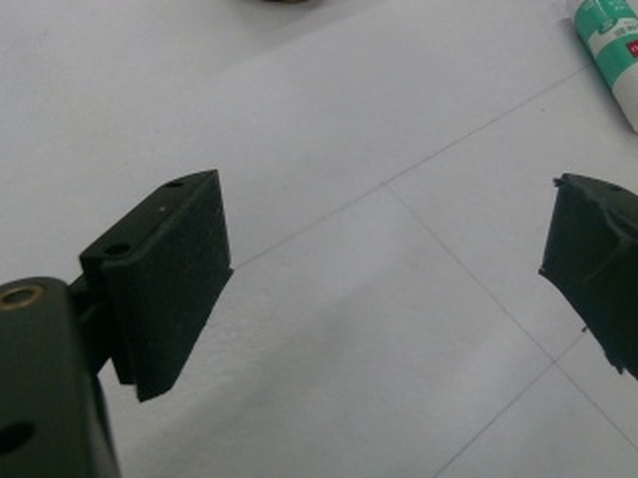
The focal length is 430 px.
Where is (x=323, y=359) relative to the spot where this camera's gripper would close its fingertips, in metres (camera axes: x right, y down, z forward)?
(-0.013, 0.044, 0.034)

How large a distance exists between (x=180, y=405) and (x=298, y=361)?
3.7 cm

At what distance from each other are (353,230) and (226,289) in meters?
0.052

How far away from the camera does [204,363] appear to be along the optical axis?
0.140 metres

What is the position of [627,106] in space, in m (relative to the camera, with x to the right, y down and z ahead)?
(0.147, -0.063, 0.192)

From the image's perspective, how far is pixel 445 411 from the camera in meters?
0.132

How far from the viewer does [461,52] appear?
22.2cm

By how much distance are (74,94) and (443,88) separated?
0.170m

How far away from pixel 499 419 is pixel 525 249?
65 mm

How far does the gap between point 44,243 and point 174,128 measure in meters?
0.068

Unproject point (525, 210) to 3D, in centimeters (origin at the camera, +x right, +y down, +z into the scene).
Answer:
(8.5, -1.2, 17.1)

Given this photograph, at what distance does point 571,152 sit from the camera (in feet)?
0.614

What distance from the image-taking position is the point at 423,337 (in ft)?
0.474

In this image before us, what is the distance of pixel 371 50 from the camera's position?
0.222 meters

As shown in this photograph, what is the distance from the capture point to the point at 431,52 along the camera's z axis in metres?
0.222

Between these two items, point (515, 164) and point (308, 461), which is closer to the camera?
point (308, 461)

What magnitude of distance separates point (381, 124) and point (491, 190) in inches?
2.26

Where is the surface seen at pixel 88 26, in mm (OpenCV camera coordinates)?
(-115, -107, 228)

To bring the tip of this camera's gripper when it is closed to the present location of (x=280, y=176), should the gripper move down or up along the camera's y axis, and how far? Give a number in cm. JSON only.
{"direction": "up", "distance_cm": 2.1}

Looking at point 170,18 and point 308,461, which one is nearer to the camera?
point 308,461

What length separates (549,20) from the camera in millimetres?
238

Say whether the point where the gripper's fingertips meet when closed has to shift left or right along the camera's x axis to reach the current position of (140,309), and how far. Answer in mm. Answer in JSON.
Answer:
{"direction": "left", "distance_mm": 44}

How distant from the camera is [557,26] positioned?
235 millimetres

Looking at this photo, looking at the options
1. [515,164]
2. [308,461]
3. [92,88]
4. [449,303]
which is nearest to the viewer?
[308,461]

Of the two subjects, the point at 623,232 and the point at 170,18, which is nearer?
the point at 623,232

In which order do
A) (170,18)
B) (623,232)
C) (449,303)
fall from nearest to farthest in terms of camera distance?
(623,232) < (449,303) < (170,18)

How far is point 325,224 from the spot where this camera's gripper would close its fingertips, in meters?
0.062
